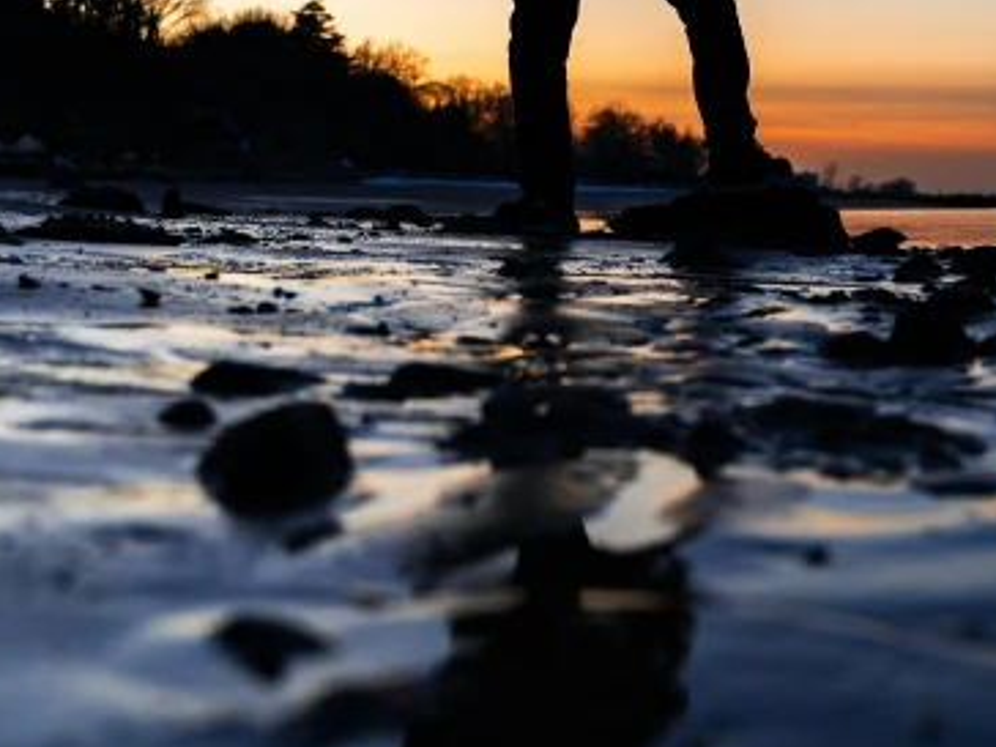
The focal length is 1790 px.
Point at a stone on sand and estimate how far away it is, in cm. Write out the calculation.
Location: (277, 461)
Edges: (203, 482), (346, 441)
Span in pixels = √((346 − 203)² + (482 − 441)²) = 149 px
Physical span ≈ 11.4 cm
Depth = focal length × physical span / span in pixels = 1790 × 11.4 / 149 = 137.0 cm
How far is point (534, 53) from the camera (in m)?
4.421
